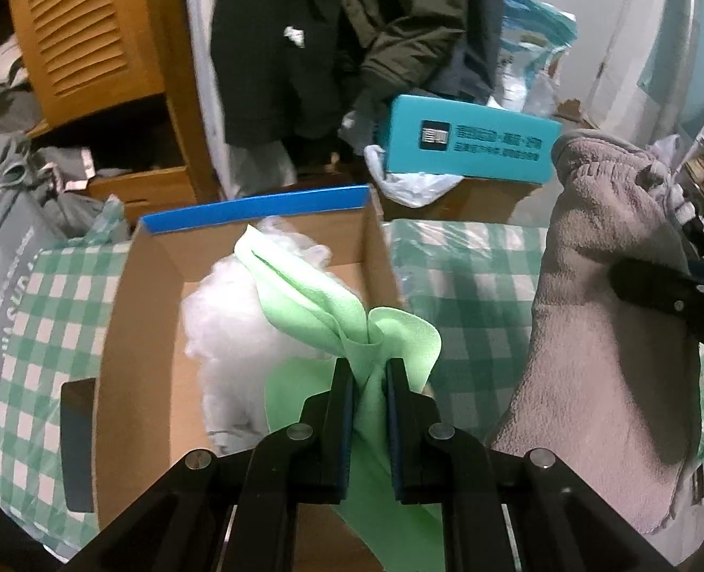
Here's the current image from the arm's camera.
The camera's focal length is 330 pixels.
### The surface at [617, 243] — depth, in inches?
The camera is 4.3in from the surface at [617, 243].

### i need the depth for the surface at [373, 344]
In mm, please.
The depth is 121mm.

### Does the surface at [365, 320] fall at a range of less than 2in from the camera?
no

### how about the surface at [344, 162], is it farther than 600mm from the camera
yes

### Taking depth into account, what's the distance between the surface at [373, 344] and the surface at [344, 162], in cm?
Best guess: 79.8cm.

